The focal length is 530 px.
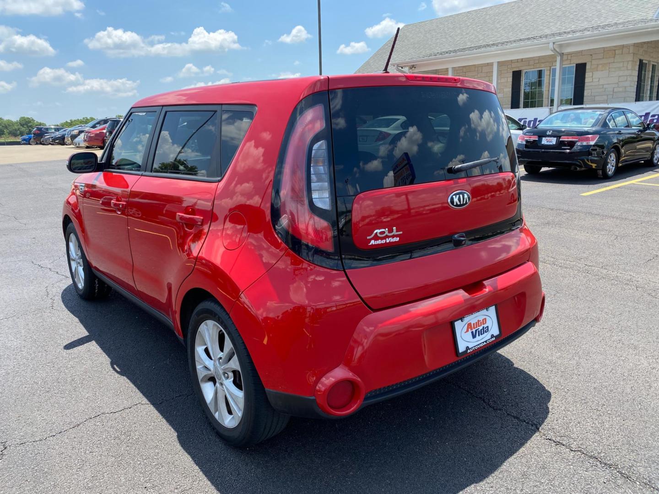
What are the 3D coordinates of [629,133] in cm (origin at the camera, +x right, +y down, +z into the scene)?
(666, -253, 1168)

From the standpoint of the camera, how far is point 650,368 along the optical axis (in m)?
3.28

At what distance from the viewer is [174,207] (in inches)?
116

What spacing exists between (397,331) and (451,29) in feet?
86.1

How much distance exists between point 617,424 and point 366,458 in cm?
132

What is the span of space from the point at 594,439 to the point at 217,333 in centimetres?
195

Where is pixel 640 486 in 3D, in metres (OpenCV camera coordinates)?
(1.34, 1.03, 2.26)

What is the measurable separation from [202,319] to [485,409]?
5.31 ft

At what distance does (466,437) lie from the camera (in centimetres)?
266

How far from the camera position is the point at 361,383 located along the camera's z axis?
2215 millimetres

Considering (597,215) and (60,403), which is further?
(597,215)

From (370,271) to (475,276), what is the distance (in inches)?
24.9

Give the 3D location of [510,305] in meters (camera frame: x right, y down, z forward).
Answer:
(0.95, 0.31, 2.76)

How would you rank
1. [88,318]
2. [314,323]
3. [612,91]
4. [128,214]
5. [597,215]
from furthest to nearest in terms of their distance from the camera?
[612,91] > [597,215] > [88,318] > [128,214] > [314,323]

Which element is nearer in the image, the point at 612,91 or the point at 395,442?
the point at 395,442

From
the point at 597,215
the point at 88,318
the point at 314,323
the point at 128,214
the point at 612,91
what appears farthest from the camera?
the point at 612,91

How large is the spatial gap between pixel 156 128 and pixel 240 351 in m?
1.75

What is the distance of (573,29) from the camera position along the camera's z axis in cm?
1912

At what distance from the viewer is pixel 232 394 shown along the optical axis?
8.52 ft

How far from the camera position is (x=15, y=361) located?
144 inches

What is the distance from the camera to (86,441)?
107 inches

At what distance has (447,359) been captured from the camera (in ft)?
8.07

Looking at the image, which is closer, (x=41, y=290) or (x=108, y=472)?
(x=108, y=472)
